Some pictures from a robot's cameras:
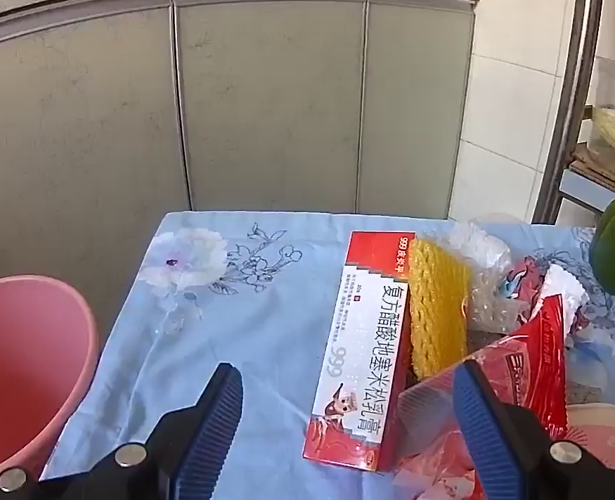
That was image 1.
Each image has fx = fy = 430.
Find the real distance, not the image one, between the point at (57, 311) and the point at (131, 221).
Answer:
Taking depth into account, the point at (57, 311) and the point at (131, 221) are 38.8 cm apart.
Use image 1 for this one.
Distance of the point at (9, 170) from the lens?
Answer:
The camera sees the point at (9, 170) at a depth of 53.5 cm.
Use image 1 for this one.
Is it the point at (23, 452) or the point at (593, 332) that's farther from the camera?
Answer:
In terms of distance to the camera, between the point at (23, 452) and the point at (593, 332) the larger belongs to the point at (593, 332).
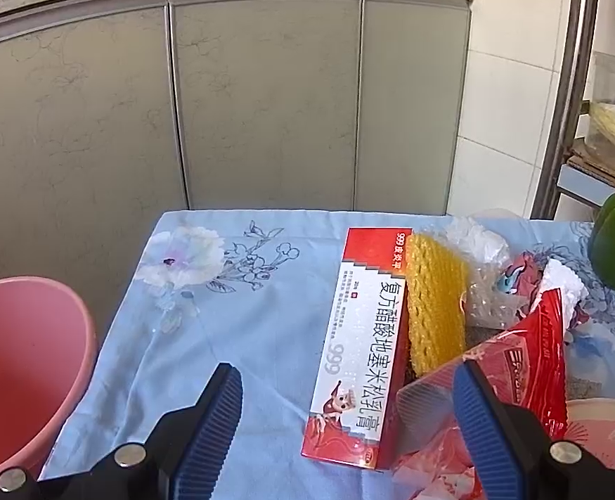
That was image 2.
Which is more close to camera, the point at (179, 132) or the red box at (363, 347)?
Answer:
Of the point at (179, 132) and the red box at (363, 347), the camera is closer to the red box at (363, 347).
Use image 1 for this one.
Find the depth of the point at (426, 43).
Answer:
From the look of it, the point at (426, 43) is 90.4 cm from the camera.
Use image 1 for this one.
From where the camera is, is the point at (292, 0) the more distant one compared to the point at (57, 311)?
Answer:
Yes
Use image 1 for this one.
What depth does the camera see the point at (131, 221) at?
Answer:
The point at (131, 221) sits 70.4 cm from the camera.
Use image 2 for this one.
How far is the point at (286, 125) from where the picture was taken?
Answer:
The point at (286, 125) has a depth from the camera of 80.5 cm.
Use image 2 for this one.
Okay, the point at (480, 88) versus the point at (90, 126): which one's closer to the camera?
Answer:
Between the point at (480, 88) and the point at (90, 126), the one closer to the camera is the point at (90, 126).
